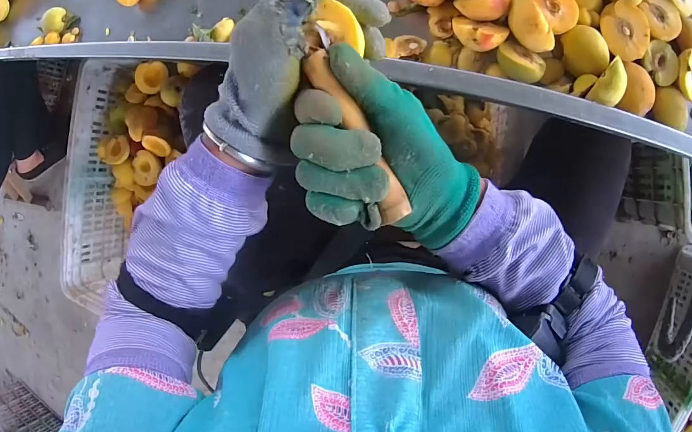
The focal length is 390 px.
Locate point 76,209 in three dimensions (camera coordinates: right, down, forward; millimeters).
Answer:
(-568, -3, 688)

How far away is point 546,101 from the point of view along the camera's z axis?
1.062 feet

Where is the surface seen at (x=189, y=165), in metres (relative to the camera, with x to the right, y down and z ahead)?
(-0.109, -0.035, 0.258)

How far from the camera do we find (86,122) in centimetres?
66.6

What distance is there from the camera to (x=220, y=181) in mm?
261

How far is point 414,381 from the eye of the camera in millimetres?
220

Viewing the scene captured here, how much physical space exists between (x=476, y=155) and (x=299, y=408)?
49.9 centimetres

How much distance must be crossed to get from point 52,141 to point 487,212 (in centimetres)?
124.0

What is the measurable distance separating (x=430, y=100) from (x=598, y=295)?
45.8 centimetres

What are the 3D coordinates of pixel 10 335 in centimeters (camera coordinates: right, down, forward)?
(-130.3, 53.6, 108.2)

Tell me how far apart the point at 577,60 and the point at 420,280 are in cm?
28.4

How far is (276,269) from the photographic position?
1.435 feet

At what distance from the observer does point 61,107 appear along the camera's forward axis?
97.0 centimetres

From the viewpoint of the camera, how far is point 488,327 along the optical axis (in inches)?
9.61

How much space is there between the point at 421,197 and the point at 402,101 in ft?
0.198

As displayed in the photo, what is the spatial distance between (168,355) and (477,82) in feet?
1.138

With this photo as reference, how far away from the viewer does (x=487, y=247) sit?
264 mm

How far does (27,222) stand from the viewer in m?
1.040
